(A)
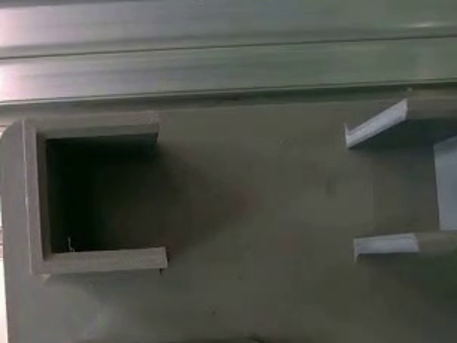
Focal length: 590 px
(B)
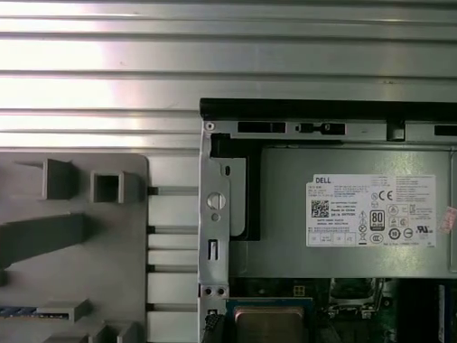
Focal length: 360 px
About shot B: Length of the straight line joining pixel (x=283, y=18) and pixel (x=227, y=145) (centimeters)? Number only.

23.5

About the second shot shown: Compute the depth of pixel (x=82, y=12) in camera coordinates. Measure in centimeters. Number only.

38.6

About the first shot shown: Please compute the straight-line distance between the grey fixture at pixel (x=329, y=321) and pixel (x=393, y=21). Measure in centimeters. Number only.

10.0

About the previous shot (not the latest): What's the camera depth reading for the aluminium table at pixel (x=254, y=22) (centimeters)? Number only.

20.1

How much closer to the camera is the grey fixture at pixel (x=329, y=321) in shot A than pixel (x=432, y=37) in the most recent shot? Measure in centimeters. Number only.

18.4

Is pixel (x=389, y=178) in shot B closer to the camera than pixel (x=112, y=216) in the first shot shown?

No

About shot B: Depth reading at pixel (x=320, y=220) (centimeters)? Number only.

20.6

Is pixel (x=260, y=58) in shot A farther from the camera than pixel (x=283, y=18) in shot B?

No

